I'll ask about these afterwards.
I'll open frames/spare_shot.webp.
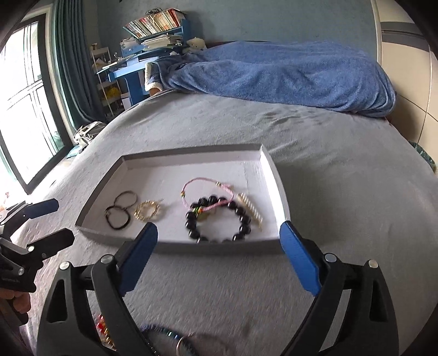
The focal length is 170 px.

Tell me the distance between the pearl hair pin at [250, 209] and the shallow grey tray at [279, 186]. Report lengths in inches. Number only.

2.0

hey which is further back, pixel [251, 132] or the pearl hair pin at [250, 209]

pixel [251, 132]

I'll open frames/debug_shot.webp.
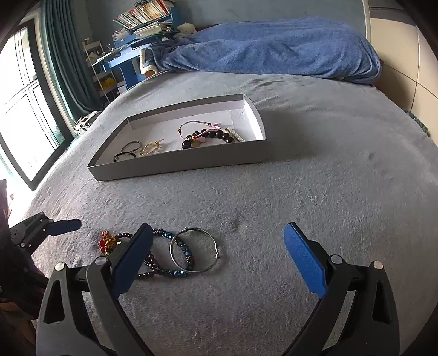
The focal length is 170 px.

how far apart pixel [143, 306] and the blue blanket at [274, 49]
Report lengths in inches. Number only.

38.5

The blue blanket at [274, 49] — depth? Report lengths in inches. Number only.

24.2

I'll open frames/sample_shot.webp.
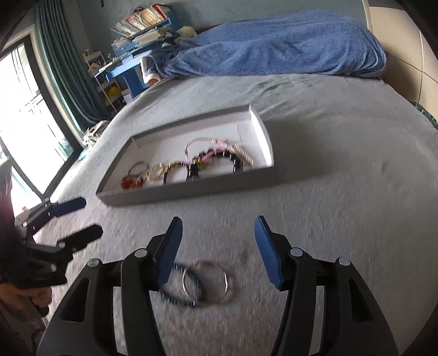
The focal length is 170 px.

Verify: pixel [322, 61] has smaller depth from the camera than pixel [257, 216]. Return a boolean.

false

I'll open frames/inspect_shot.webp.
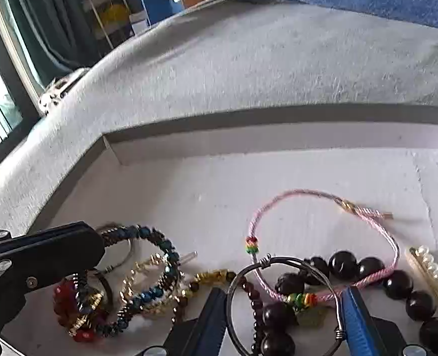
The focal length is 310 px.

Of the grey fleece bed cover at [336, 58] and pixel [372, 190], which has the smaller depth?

pixel [372, 190]

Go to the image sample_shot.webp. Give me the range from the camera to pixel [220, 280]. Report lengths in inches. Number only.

5.8

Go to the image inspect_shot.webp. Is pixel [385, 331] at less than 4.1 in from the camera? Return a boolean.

true

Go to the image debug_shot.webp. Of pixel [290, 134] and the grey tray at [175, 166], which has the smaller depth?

grey tray at [175, 166]

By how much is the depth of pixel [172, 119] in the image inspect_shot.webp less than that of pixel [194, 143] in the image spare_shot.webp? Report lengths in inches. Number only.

6.2

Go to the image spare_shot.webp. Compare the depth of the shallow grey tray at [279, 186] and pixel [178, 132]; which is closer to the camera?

shallow grey tray at [279, 186]

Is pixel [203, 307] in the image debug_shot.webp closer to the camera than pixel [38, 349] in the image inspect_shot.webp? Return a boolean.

true

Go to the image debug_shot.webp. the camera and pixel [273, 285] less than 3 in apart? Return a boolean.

false

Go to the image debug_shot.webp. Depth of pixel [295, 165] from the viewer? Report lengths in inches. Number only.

8.3

